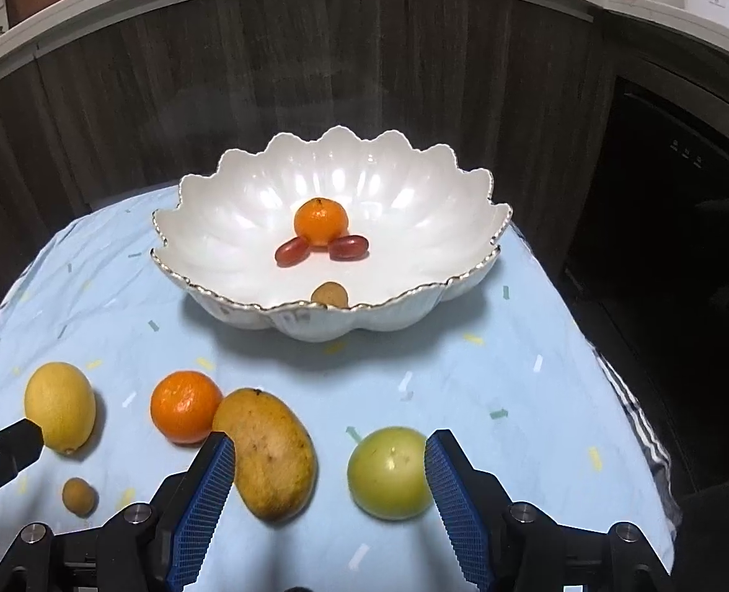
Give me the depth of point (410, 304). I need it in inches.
~8.1 inches
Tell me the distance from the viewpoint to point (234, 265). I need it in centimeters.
~31.5 centimeters
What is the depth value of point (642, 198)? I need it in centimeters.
~53.7 centimeters
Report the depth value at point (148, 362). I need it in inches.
~9.7 inches
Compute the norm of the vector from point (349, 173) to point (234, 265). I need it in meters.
~0.162 meters
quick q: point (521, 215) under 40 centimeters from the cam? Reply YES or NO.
NO
